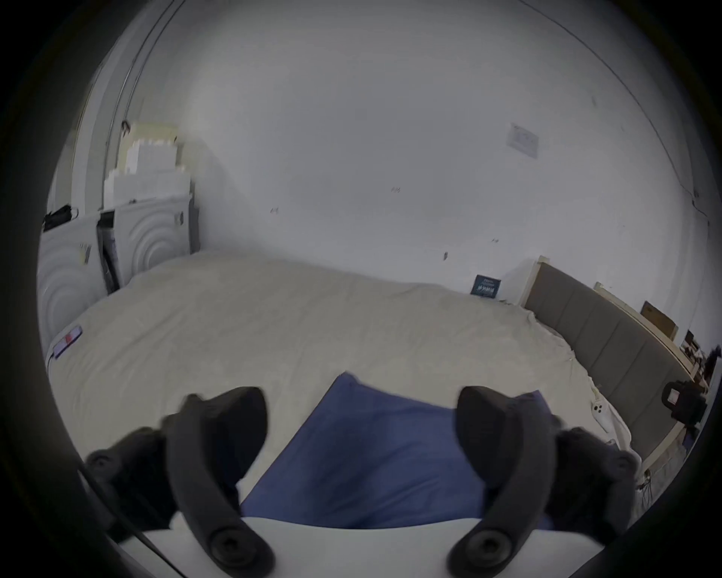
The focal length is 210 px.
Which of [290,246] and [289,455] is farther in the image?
[290,246]

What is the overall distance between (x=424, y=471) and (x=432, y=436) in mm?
79

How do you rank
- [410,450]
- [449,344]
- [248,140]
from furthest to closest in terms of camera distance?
[248,140] > [449,344] > [410,450]

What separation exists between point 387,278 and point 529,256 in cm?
90.1

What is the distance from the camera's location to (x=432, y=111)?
79.9cm

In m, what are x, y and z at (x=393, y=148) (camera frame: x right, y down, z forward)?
(0.161, -0.706, 0.912)

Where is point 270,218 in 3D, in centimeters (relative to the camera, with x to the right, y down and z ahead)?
(-52.6, -41.1, 111.2)

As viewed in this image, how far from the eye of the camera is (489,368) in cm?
53.8

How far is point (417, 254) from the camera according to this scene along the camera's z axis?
1.110 meters

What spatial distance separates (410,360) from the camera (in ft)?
1.797

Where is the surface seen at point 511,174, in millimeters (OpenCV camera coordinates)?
(817, -629, 867)

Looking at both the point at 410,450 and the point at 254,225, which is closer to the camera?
the point at 410,450

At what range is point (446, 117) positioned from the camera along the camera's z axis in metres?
0.801

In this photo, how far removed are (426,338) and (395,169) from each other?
2.686ft

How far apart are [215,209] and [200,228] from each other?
0.204 metres

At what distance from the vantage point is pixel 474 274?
1.116m

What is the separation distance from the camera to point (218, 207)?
1108 mm

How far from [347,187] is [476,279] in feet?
2.888

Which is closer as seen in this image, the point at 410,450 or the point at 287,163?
the point at 410,450

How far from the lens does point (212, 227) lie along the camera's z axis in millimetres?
1162

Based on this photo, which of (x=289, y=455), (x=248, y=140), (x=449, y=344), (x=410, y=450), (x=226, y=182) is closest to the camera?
(x=289, y=455)

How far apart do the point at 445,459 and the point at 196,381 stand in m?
0.523

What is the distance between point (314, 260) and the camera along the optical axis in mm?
1179
